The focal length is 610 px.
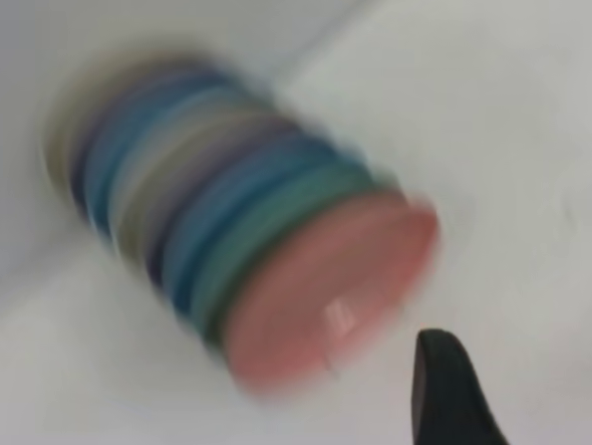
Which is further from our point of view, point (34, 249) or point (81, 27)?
point (34, 249)

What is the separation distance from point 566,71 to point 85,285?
53.0cm

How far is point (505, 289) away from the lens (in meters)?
0.541

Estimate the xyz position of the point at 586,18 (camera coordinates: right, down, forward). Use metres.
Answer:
(0.301, -0.211, 0.645)

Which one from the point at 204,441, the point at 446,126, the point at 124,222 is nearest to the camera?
the point at 124,222

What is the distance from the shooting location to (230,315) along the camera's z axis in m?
0.397

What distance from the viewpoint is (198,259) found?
0.411 m

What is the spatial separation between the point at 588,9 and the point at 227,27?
37.8 centimetres

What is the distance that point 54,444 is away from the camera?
1.850ft

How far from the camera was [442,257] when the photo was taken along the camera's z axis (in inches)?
22.28

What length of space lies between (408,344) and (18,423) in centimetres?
37.0

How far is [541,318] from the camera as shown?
525 millimetres

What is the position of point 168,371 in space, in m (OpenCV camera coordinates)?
(-0.119, 0.139, 0.573)

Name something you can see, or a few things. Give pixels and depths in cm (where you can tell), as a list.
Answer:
- pale table (493,117): 61.8 cm
- salmon-pink plastic plate (327,291)

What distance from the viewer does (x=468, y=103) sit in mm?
631

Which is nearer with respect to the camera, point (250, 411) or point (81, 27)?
point (81, 27)

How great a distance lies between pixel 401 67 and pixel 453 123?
90 mm

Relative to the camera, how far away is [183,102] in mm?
462
